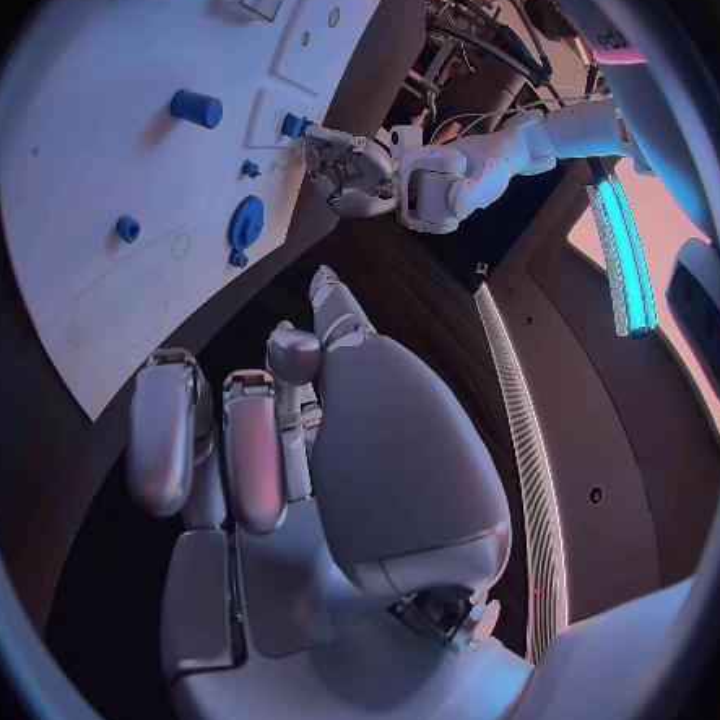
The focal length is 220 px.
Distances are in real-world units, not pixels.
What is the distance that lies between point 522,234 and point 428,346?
2.650 m

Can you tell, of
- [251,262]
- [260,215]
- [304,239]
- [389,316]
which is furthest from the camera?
[389,316]

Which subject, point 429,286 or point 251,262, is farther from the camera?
point 429,286

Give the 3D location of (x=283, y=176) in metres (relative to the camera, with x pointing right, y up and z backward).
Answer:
(-0.110, 0.220, -0.271)

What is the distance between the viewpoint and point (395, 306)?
1.425 meters

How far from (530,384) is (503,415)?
1.028 feet

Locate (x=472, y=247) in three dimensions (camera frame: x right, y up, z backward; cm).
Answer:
(158.4, 125.9, -272.6)

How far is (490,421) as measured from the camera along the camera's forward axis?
1.412 metres

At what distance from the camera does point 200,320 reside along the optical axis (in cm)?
26.5

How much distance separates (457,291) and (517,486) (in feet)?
6.446

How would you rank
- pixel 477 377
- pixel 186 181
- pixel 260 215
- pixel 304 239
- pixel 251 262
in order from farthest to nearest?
pixel 477 377 > pixel 304 239 > pixel 251 262 > pixel 260 215 > pixel 186 181

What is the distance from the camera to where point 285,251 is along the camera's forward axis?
1.488ft

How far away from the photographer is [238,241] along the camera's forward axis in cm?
23.4

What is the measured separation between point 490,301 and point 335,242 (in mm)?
2231

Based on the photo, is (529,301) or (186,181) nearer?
(186,181)

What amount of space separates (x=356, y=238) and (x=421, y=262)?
3.197 feet

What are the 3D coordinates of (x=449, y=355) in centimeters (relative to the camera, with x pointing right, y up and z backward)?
(64.8, 3.0, -152.4)

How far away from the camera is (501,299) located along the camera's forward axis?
2.394 m

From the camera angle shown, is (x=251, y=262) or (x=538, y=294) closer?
(x=251, y=262)

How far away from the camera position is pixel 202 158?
0.124 metres

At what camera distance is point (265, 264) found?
1.292 feet

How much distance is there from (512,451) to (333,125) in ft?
6.154

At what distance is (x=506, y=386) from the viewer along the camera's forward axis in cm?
173.7
